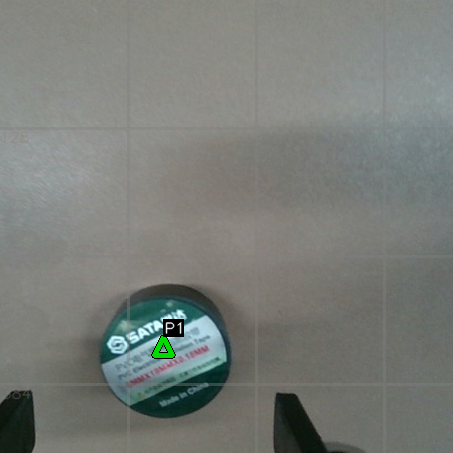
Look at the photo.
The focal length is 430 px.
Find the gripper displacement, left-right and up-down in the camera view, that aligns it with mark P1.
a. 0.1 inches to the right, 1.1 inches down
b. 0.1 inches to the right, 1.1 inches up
b. 0.1 inches to the right, 1.1 inches up
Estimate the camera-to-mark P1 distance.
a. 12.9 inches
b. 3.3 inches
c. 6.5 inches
c. 6.5 inches
